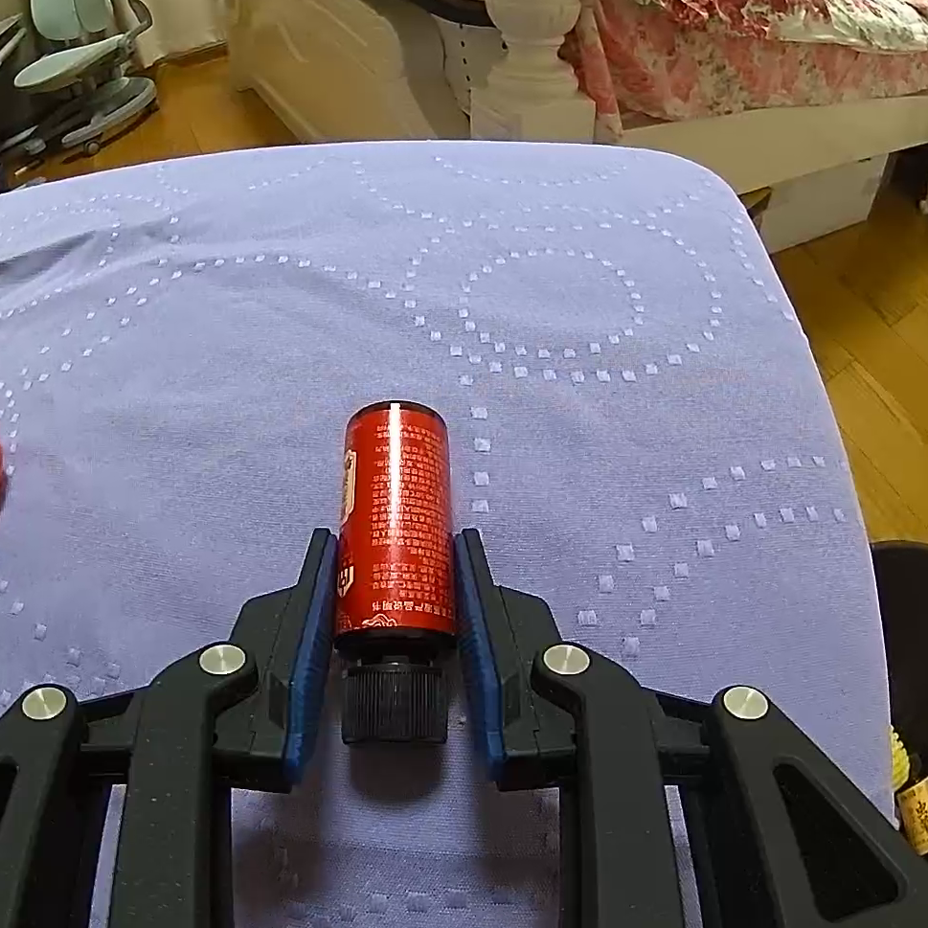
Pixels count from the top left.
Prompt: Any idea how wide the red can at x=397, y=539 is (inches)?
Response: 0.8 inches.

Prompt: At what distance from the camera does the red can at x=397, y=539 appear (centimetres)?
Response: 10.4 centimetres.

